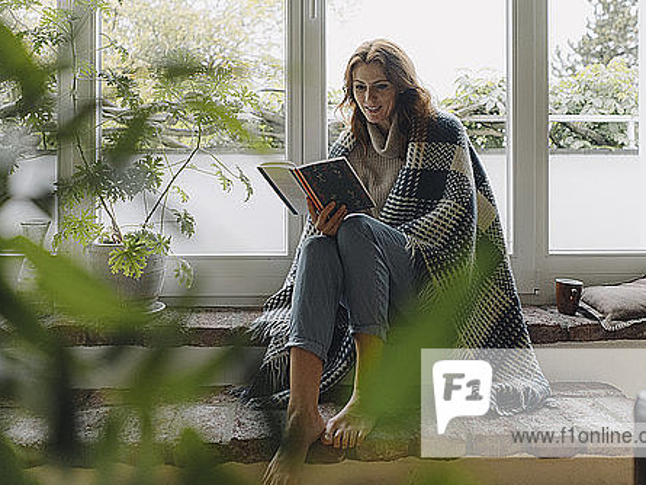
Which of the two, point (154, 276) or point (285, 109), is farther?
point (285, 109)

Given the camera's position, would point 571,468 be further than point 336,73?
No

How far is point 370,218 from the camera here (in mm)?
2485

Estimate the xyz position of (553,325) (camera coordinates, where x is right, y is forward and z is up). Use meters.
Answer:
(0.72, 2.83, -0.26)

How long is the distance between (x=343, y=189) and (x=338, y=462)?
739 mm

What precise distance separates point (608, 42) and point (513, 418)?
4.87 feet

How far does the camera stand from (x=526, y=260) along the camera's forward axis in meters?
3.23

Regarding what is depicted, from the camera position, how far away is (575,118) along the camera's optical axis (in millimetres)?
3245

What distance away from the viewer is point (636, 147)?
3305 mm

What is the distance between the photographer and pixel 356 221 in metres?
2.45

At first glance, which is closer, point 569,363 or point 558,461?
point 558,461

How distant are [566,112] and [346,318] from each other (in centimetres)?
118

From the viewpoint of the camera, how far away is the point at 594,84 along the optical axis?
3247mm

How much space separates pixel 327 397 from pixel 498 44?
1.42m

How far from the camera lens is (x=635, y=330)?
111 inches

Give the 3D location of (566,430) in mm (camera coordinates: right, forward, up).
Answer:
(651, 2436, -502)

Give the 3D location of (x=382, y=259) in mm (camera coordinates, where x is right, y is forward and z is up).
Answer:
(162, 2485, -45)

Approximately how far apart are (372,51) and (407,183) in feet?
1.40

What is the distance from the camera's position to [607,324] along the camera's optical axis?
2.81 m

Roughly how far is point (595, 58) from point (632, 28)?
0.57 ft

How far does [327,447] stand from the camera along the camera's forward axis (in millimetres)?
2298
